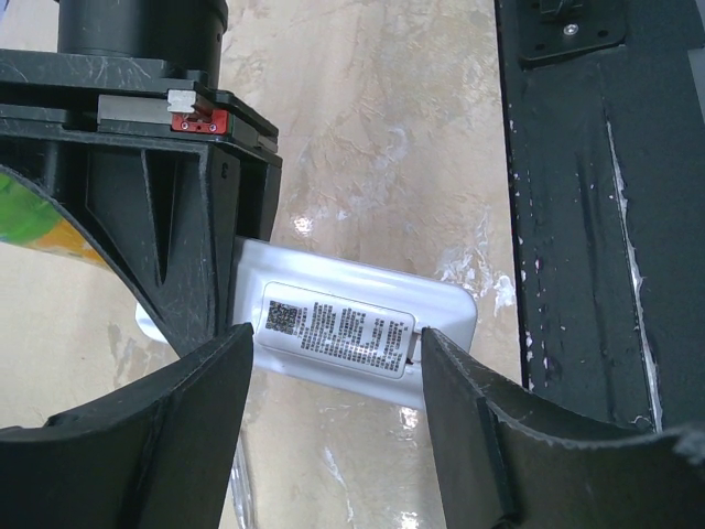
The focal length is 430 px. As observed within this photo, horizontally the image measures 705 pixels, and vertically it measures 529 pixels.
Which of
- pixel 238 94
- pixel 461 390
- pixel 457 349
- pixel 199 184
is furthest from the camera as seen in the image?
pixel 238 94

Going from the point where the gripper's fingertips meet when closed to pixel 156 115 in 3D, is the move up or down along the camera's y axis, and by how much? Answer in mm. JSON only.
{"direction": "up", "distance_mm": 75}

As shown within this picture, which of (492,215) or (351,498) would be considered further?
(492,215)

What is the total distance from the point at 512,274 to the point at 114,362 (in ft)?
1.07

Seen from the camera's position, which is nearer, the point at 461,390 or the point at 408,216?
the point at 461,390

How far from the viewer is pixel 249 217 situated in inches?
7.07

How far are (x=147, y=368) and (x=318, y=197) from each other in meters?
0.20

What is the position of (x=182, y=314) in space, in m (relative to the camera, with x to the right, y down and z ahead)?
(-0.063, 0.017, 0.153)

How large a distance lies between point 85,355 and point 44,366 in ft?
0.16

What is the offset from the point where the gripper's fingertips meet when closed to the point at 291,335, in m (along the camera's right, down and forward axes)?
(-0.016, 0.000, 0.005)

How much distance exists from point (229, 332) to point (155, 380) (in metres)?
0.04

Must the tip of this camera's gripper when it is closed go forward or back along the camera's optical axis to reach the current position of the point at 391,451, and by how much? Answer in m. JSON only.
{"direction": "forward", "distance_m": 0.116}

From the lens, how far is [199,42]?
0.512ft

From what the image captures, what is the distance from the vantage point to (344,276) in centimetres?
15.3

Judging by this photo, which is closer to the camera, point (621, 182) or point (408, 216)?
point (621, 182)

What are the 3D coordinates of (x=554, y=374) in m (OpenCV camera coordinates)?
(0.112, 0.061, 0.246)

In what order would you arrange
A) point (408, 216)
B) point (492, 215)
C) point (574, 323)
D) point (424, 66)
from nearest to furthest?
1. point (574, 323)
2. point (492, 215)
3. point (408, 216)
4. point (424, 66)

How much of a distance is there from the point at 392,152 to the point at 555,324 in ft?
0.57

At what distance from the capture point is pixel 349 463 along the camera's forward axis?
27.0cm

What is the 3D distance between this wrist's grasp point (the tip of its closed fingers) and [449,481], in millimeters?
60

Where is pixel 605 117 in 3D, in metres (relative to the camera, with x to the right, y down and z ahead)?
(0.163, -0.100, 0.281)

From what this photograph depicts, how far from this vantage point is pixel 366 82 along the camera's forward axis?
36.7cm

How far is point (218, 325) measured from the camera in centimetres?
15.2

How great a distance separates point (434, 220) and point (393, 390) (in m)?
0.18

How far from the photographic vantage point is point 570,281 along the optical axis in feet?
0.85

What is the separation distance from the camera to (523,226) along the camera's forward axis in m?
0.28

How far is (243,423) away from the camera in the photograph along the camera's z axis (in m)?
0.30
